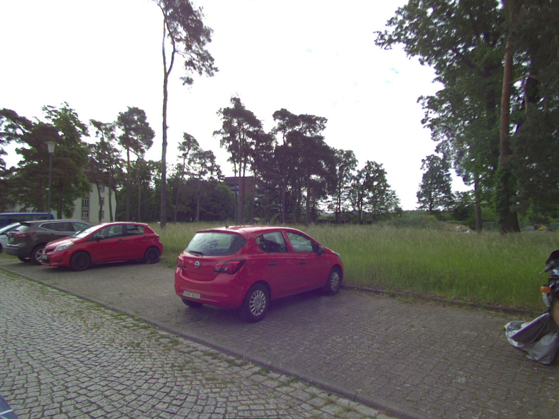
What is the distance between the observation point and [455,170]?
4443cm

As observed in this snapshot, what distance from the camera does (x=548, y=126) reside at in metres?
18.0

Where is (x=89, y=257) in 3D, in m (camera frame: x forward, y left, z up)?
(10.61, 6.02, -1.49)

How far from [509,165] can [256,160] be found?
41218 mm

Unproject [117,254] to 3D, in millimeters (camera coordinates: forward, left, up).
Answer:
(11267, 5412, -1467)

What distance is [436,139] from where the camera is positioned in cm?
4636

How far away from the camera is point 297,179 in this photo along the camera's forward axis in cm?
5612

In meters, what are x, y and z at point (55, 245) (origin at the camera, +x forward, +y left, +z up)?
(10.22, 6.88, -1.08)

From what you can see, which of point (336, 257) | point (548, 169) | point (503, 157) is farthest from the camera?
point (503, 157)

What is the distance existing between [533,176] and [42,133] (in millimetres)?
47397

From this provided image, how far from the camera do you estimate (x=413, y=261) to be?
8054 millimetres

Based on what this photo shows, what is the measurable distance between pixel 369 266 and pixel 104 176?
78942 mm

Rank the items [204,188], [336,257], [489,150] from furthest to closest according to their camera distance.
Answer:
[204,188] > [489,150] > [336,257]

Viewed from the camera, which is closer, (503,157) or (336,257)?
(336,257)

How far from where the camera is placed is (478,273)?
23.7ft

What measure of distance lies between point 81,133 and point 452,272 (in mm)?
60893

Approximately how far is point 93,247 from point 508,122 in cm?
2313

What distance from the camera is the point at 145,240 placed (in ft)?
39.8

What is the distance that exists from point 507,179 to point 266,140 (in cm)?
3668

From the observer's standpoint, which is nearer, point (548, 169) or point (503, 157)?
point (548, 169)

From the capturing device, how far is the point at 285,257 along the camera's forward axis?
19.7ft

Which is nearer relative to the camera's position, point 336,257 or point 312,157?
point 336,257

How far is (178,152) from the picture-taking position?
77753 millimetres
